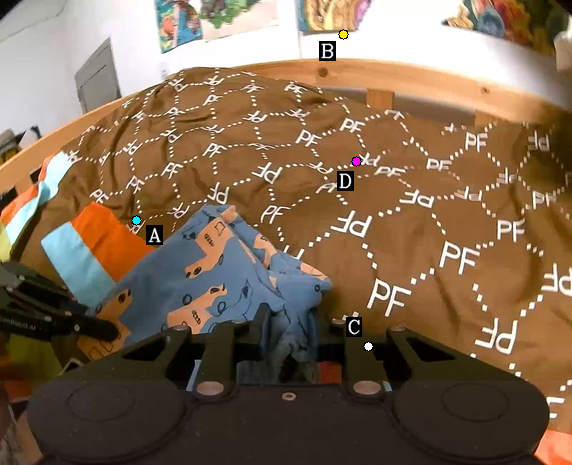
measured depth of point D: 0.357 metres.
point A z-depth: 0.358 metres.
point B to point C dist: 0.549 metres.
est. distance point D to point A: 0.338 metres.
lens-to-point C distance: 0.077 metres.
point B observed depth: 0.390 metres.
